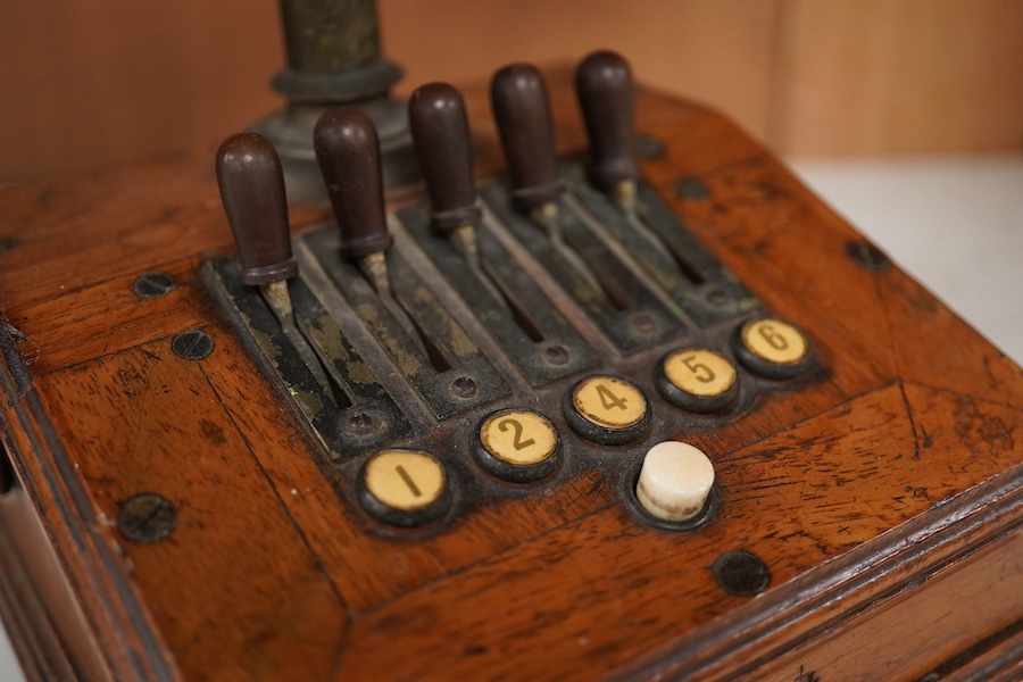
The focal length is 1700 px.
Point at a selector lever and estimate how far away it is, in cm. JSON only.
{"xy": [264, 233], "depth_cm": 37.6}
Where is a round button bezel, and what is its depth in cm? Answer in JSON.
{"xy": [404, 513], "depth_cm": 34.5}
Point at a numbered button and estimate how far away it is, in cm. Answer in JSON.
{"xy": [405, 487], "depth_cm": 34.9}
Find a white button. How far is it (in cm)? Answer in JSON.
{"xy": [674, 481], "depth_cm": 35.0}
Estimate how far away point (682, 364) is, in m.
0.384
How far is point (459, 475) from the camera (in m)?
0.358
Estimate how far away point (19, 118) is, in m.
0.520
